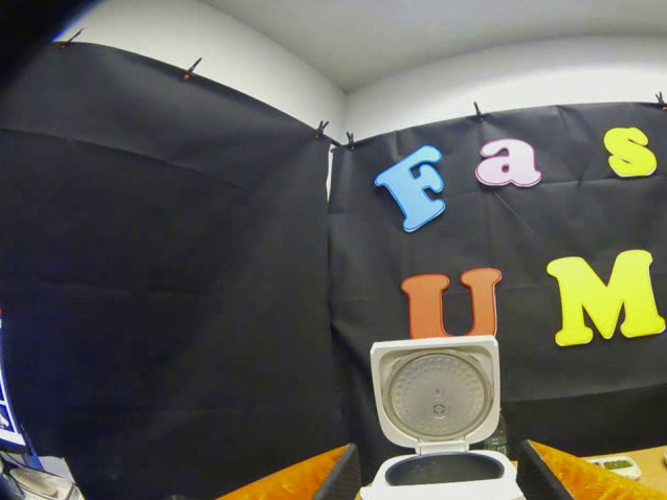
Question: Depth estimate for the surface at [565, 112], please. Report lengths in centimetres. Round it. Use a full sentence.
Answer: The distance between the lens and the surface at [565, 112] is 97 centimetres.

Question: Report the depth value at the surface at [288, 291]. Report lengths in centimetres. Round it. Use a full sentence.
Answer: The surface at [288, 291] has a depth from the camera of 103 centimetres.

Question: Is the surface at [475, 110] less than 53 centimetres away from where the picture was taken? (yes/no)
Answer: No

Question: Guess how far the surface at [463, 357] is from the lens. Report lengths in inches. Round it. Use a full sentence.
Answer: Along the camera's viewing axis, the surface at [463, 357] is 19 inches out.

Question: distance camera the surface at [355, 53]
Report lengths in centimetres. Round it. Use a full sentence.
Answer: The distance from the camera to the surface at [355, 53] is 211 centimetres.

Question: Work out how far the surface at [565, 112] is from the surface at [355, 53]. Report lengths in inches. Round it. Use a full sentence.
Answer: The surface at [565, 112] and the surface at [355, 53] are 67 inches apart.

